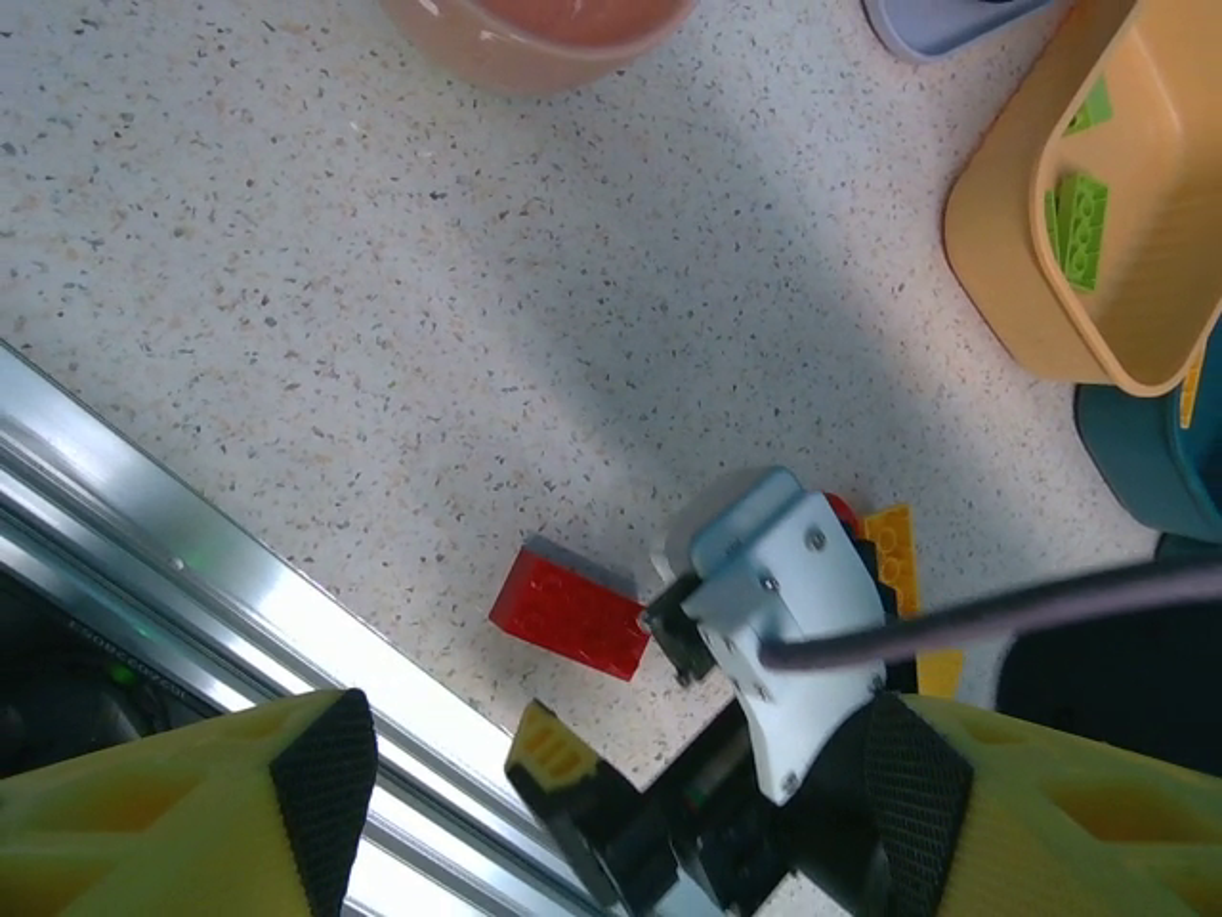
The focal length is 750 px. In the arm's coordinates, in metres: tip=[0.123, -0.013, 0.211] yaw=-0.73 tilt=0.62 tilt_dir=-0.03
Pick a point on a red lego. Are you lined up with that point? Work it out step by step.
Red lego: pixel (548, 606)
Spot straight below the gripper: (356, 507)
Gap right in the image ≈ 0.068 m
Gap up in the image ≈ -0.042 m
Image right, in the arm's axes = (cos(yaw), sin(yaw)) = (cos(-0.73), sin(-0.73)) = (0.745, -0.667)
Image up, in the arm's axes = (-sin(yaw), cos(yaw)) = (0.667, 0.745)
Move = gap right × image right + gap up × image up = 0.068 × (0.745, -0.667) + (-0.042) × (0.667, 0.745) = (0.023, -0.077) m
Goal = tip + move = (0.123, -0.013) + (0.023, -0.077) = (0.146, -0.090) m
Distance to move = √(0.023² + (-0.077)²) = 0.080 m
Lined up (within 0.02 m)? 0.080 ≥ 0.02, so no
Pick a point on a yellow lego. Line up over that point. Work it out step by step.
Yellow lego: pixel (940, 669)
Spot straight below the gripper: (356, 507)
Gap right in the image ≈ 0.281 m
Gap up in the image ≈ -0.100 m
Image right, in the arm's axes = (cos(yaw), sin(yaw)) = (cos(-0.73), sin(-0.73)) = (0.745, -0.667)
Image up, in the arm's axes = (-sin(yaw), cos(yaw)) = (0.667, 0.745)
Move = gap right × image right + gap up × image up = 0.281 × (0.745, -0.667) + (-0.100) × (0.667, 0.745) = (0.143, -0.262) m
Goal = tip + move = (0.123, -0.013) + (0.143, -0.262) = (0.266, -0.275) m
Distance to move = √(0.143² + (-0.262)²) = 0.298 m
Lined up before moving (within 0.02 m)? 0.298 ≥ 0.02, so no
